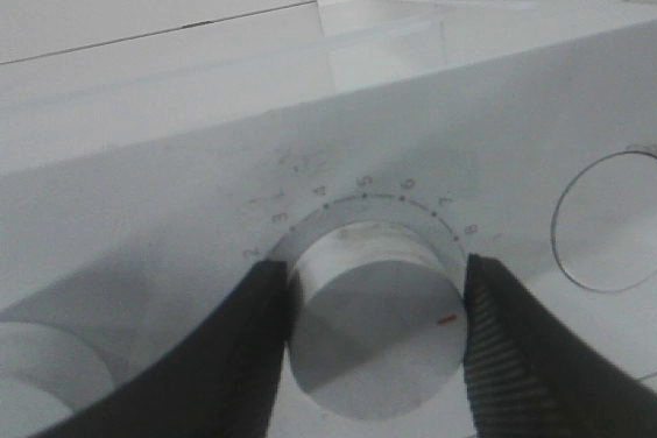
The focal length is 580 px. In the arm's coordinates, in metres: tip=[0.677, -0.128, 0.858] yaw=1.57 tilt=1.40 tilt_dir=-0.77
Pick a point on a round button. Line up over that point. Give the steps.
Round button: at (620, 217)
Going straight down, the gripper lands at: (373, 304)
Offset right in the image: about -0.009 m, ignoring height (the point only appears right of the landing spot because of the viewpoint)
Offset up in the image: about -0.015 m, ignoring height (the point only appears above the landing spot because of the viewpoint)
Image right, in the arm's axes = (cos(yaw), sin(yaw)) = (cos(1.57), sin(1.57)) = (0.001, 1.000)
Image up, in the arm's axes = (-sin(yaw), cos(yaw)) = (-1.000, 0.001)
Move = offset right * image right + offset up * image up = -0.009 * (0.001, 1.000) + (-0.015) * (-1.000, 0.001) = (0.015, -0.009) m
New position = tip + move = (0.677, -0.128) + (0.015, -0.009) = (0.692, -0.137) m
Length of the move = sqrt(0.015^2 + (-0.009)^2) = 0.017 m
Lined up before moving (within 0.02 m)? 0.017 < 0.02, so yes
